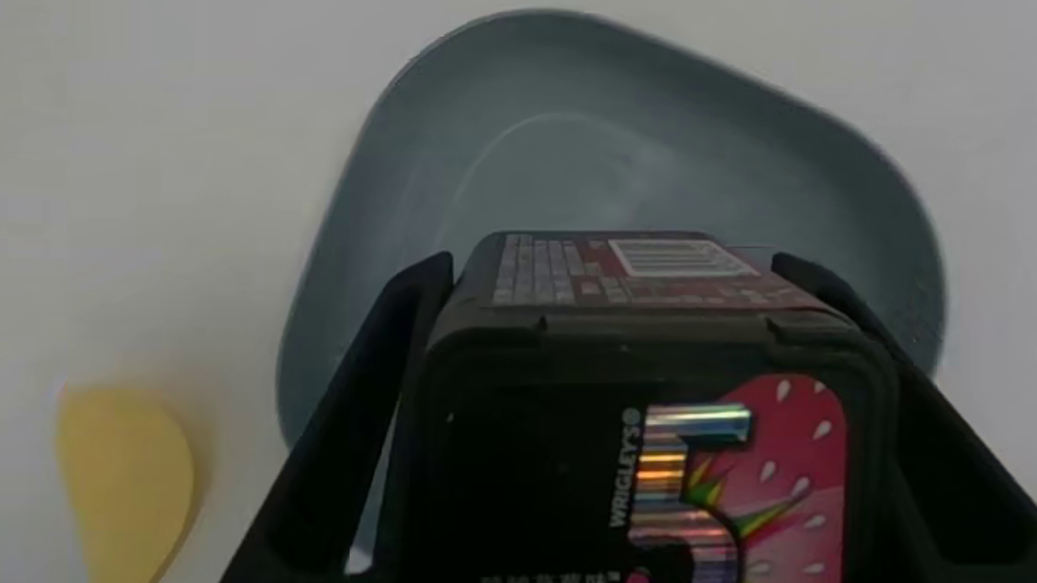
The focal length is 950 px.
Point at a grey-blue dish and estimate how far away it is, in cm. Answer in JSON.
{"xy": [626, 116], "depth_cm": 21.8}
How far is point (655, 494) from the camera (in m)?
0.090
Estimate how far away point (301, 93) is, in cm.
24.2
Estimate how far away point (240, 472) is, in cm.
25.5
